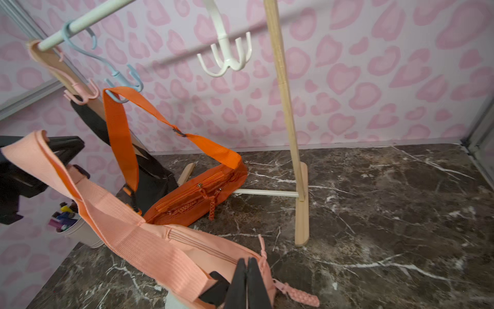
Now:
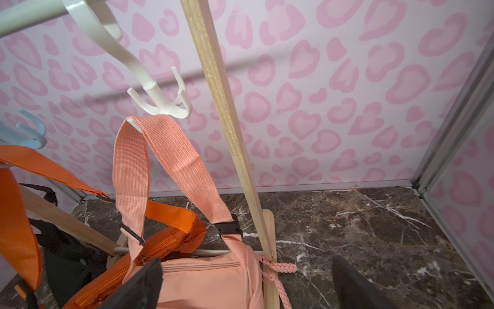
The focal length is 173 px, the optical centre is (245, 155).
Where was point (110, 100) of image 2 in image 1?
[172, 64]
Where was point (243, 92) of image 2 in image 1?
[284, 49]
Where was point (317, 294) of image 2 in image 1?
[344, 225]
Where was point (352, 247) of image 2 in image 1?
[382, 192]
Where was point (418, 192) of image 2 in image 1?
[467, 149]
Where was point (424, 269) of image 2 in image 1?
[458, 213]
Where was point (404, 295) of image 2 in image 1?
[430, 230]
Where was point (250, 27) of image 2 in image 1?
out of view
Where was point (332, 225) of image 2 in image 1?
[364, 175]
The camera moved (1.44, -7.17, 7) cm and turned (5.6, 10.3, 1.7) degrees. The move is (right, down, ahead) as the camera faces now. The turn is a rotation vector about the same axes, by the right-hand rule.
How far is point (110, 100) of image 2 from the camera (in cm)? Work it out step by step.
Match in image 1: (172, 64)
Lens distortion: small, but non-square pixels can throw off triangulation
Depth ≈ 44.2 cm
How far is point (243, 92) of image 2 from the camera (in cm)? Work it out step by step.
Match in image 1: (284, 49)
Lens distortion: small, but non-square pixels can throw off triangulation
Depth ≈ 39.1 cm
